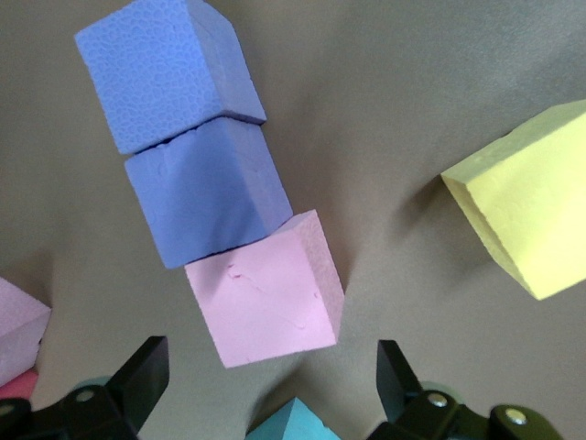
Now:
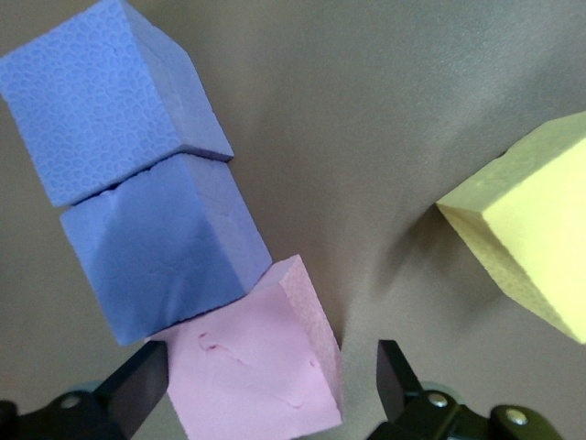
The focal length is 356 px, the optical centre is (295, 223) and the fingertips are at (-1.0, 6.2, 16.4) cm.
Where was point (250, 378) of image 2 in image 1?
[266, 303]
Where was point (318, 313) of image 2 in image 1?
[327, 259]
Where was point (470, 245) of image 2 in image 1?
[467, 213]
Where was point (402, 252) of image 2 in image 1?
[407, 214]
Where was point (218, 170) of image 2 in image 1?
[252, 132]
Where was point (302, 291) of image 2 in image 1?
[314, 240]
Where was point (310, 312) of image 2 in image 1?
[319, 256]
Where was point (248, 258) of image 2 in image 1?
[272, 208]
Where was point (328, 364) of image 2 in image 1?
[329, 299]
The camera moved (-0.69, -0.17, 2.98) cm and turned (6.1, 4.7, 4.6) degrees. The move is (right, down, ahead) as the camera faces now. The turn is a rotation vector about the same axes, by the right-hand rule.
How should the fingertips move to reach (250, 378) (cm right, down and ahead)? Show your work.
Match in image 1: (266, 303)
Lens distortion: small
Without the rotation = (266, 303) rotated by (-6.1, -4.7, -4.6) degrees = (243, 348)
Shift in y = 348 - 378 = -30 px
Pixels from centre = 348 - 223 = 125 px
Depth = (focal length * move down - pixels from centre * move ahead) / shift = (356 * (-0.17) - 125 * 2.98) / (-30) = (-60.52 - 372.5) / (-30) = -433.02 / (-30) = 14.4 cm
Right of the camera = (x - centre x) * depth / focal length = (250 - 295) * 14.4 / 356 = -1.8 cm
Down from the camera = (y - centre y) * depth / focal length = (378 - 223) * 14.4 / 356 = 6.3 cm
Offset = (right, down, depth) - fingertips = (-1.8, 6.3, 14.4) - (-1.0, 6.2, 16.4) = (-0.8, 0.1, -2.0) cm
Between the fingers? yes
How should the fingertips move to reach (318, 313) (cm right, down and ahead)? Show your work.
Match in image 1: (327, 259)
Lens distortion: small
Without the rotation = (327, 259) rotated by (-6.1, -4.7, -4.6) degrees = (302, 296)
Shift in y = 296 - 313 = -17 px
Pixels from centre = 296 - 223 = 73 px
Depth = (focal length * move down - pixels from centre * move ahead) / shift = (356 * (-0.17) - 73 * 2.98) / (-17) = (-60.52 - 217.54) / (-17) = -278.06 / (-17) = 16.4 cm
Right of the camera = (x - centre x) * depth / focal length = (318 - 295) * 16.4 / 356 = 1.1 cm
Down from the camera = (y - centre y) * depth / focal length = (313 - 223) * 16.4 / 356 = 4.1 cm
Offset = (right, down, depth) - fingertips = (1.1, 4.1, 16.4) - (-1.0, 6.2, 16.4) = (2.1, -2.1, 0.0) cm
Between the fingers? no
